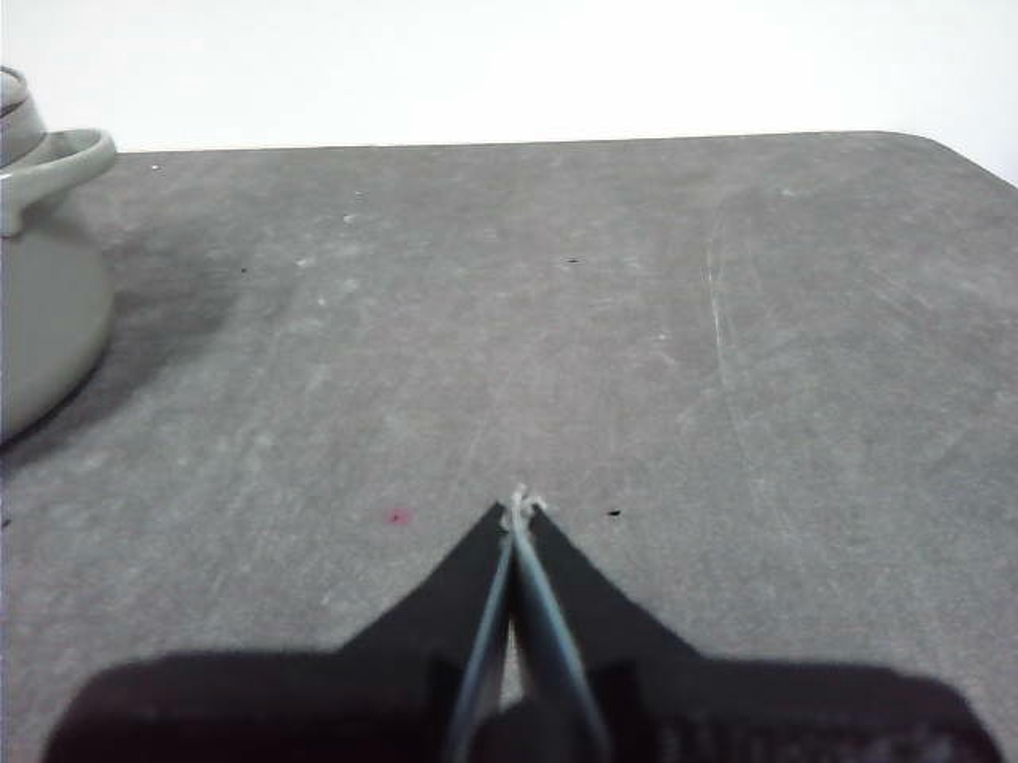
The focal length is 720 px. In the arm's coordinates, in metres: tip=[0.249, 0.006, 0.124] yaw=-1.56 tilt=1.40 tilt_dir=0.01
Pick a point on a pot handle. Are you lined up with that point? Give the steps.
Pot handle: at (56, 174)
Spot straight below the gripper: below the picture
Error right in the picture ≈ -0.192 m
Error up in the picture ≈ 0.197 m
Picture right, in the arm's axes = (cos(yaw), sin(yaw)) = (cos(-1.56), sin(-1.56)) = (0.011, -1.000)
Picture up, in the arm's axes = (-sin(yaw), cos(yaw)) = (1.000, 0.011)
Move = error right × picture right + error up × picture up = -0.192 × (0.011, -1.000) + 0.197 × (1.000, 0.011) = (0.195, 0.194) m
Target = tip + move = (0.249, 0.006) + (0.195, 0.194) = (0.444, 0.200) m
Length of the move = √(0.195² + 0.194²) = 0.275 m
Lined up (within 0.02 m)? 0.275 ≥ 0.02, so no
